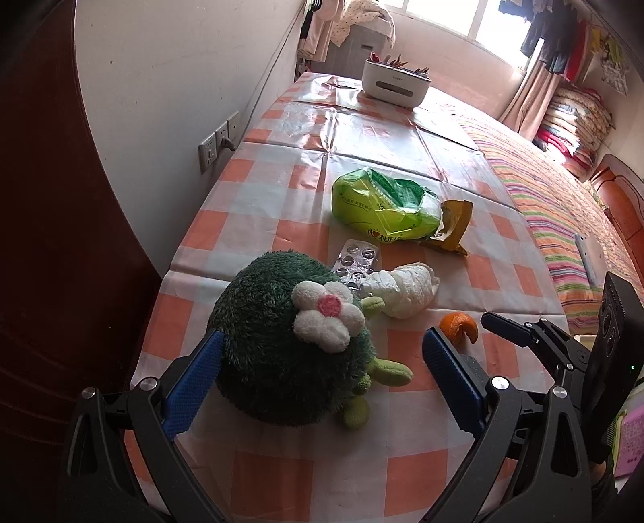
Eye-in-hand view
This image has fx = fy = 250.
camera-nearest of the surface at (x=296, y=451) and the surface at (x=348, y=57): The surface at (x=296, y=451).
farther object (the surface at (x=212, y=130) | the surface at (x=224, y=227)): The surface at (x=212, y=130).
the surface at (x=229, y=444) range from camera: 13.3 centimetres.
